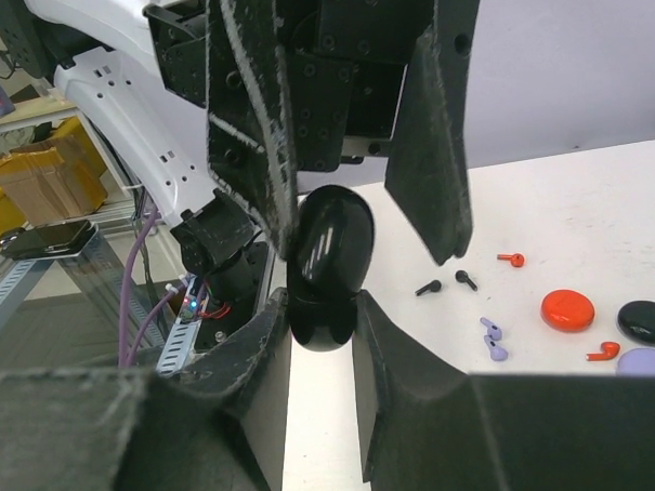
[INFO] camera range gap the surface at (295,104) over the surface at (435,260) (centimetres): 3.1
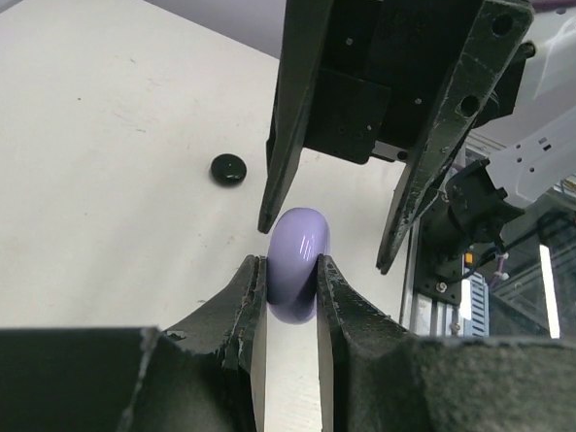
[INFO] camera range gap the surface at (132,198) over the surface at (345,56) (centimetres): 28.1
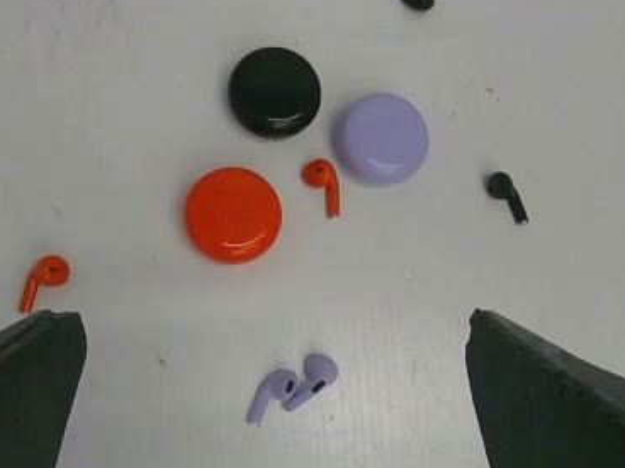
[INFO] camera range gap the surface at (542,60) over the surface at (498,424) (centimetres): 26.9
